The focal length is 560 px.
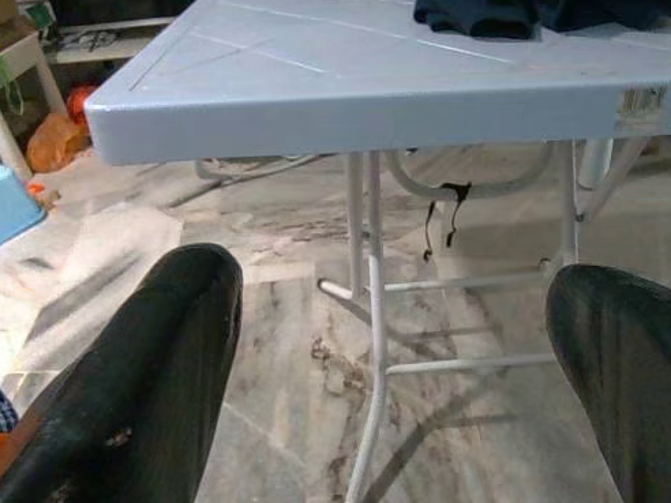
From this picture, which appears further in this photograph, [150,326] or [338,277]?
[338,277]

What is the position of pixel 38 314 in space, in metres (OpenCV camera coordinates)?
(-0.701, 0.148, 1.349)

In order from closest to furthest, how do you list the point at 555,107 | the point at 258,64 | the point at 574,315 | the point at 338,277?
the point at 574,315, the point at 555,107, the point at 258,64, the point at 338,277

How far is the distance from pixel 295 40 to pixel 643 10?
29.7 cm

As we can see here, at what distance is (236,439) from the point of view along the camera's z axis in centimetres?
100.1

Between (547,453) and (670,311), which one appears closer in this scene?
(670,311)

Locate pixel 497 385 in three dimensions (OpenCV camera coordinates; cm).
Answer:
(30.7, 25.4, 104.0)

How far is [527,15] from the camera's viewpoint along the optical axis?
44.4 cm

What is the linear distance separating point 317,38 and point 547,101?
22.5 cm

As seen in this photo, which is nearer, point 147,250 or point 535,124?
point 535,124

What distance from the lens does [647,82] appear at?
0.352 m

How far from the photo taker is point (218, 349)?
8.8cm

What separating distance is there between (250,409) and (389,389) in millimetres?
264

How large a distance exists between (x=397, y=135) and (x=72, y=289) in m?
1.268

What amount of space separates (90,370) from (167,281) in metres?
0.019

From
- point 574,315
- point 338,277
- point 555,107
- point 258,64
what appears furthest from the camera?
point 338,277

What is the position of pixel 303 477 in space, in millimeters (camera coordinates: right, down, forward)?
(-53, 376, 928)

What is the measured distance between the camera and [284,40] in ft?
1.625

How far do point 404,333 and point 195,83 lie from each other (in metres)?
0.858

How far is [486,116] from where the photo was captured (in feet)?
1.186

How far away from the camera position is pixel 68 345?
1256 mm

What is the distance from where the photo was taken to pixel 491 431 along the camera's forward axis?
96.1cm

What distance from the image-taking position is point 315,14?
22.80 inches
